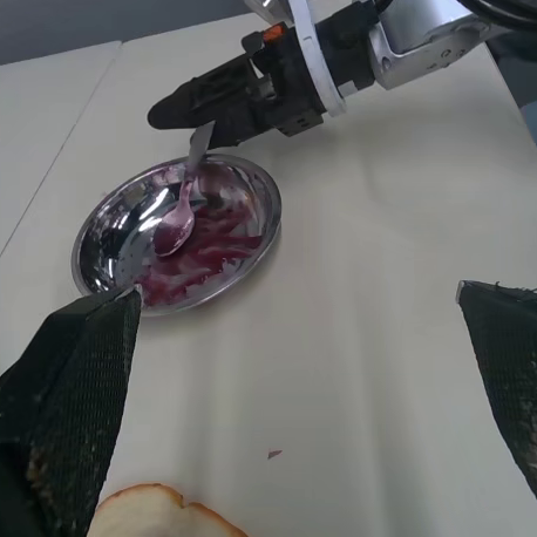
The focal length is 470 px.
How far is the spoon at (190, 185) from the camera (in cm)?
31.1
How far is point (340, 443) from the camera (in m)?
0.207
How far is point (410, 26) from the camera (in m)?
0.255
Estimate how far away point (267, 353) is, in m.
0.246
